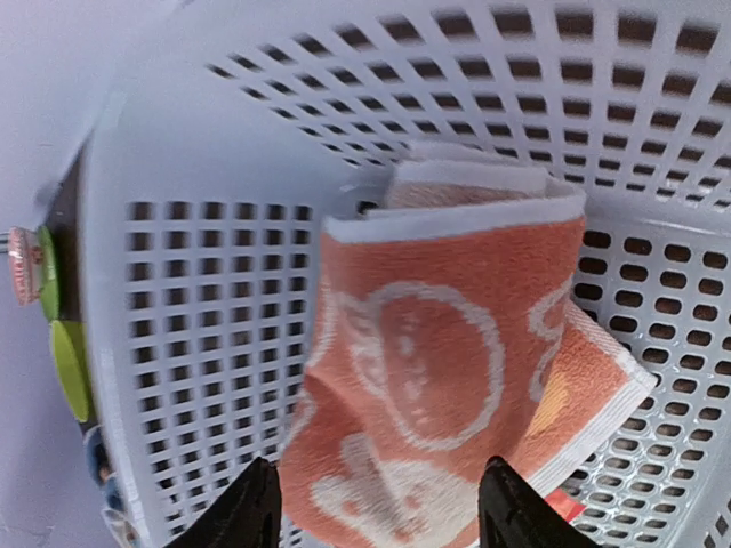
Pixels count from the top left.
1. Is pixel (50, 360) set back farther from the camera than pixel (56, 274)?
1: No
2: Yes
2
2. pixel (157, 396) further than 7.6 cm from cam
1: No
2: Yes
2
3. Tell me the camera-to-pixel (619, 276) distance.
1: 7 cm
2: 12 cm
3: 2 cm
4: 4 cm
2
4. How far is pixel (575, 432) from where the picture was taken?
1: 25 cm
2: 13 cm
2
